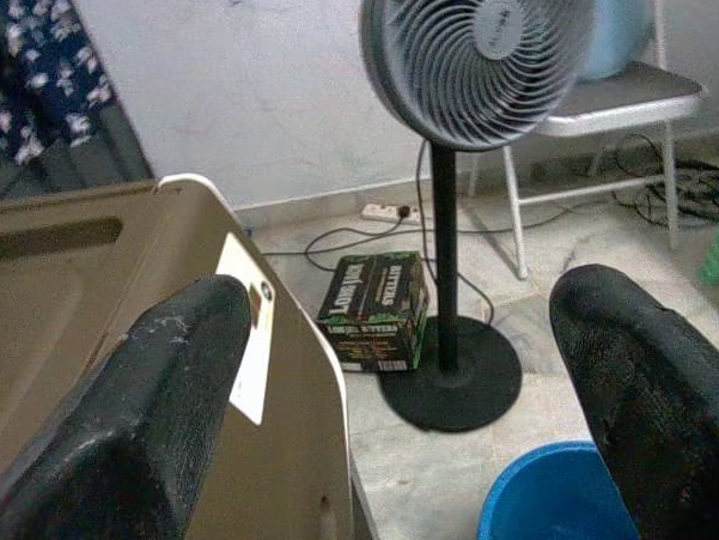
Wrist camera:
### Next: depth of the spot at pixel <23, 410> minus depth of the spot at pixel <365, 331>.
-744 mm

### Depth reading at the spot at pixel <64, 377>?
176 mm

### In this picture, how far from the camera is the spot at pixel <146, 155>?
1277 mm

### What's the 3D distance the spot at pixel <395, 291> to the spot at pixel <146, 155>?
777 mm

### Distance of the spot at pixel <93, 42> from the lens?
1110 mm

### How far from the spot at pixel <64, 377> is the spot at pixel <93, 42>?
1191 mm

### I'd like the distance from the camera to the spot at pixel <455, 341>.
917 mm

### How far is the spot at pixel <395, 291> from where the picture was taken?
961 mm

